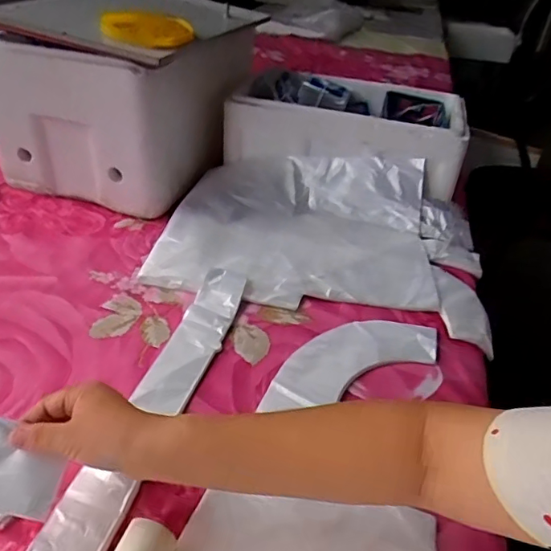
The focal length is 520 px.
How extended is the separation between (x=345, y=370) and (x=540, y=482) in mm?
313

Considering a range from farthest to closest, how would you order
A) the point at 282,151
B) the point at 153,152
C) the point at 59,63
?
the point at 282,151
the point at 153,152
the point at 59,63

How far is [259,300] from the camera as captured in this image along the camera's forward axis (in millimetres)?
673

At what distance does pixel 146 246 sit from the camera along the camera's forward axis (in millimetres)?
743

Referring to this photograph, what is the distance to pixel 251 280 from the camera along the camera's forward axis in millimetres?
682

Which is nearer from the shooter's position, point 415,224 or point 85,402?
point 85,402

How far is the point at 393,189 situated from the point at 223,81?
311 mm

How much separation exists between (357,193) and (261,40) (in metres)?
1.223

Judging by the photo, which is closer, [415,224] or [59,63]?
[59,63]

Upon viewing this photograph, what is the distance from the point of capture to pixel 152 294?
66.6 centimetres

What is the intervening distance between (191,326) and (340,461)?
0.958 feet

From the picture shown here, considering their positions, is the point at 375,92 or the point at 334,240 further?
the point at 375,92

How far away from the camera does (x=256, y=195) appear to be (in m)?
0.834

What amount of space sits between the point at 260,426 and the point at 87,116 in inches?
20.93

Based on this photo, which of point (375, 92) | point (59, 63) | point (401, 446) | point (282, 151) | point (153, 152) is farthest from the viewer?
point (375, 92)

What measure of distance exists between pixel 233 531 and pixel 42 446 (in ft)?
0.535

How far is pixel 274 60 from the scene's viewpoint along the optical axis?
1694 millimetres

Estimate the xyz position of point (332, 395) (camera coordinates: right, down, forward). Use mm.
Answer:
(62, 130, 562)

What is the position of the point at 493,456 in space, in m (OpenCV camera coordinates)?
(0.129, 0.107, 0.306)

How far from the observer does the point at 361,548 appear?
1.371ft

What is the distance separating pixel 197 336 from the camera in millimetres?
603

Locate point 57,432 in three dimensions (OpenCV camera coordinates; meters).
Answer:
(-0.160, 0.115, 0.379)

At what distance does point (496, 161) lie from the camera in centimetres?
223.4
